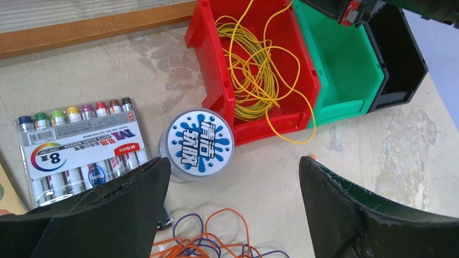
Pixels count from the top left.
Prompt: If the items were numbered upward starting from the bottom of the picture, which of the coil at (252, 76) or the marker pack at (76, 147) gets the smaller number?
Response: the marker pack

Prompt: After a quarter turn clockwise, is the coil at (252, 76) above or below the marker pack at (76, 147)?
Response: below

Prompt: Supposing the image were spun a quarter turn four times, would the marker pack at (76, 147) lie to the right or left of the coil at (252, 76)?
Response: left

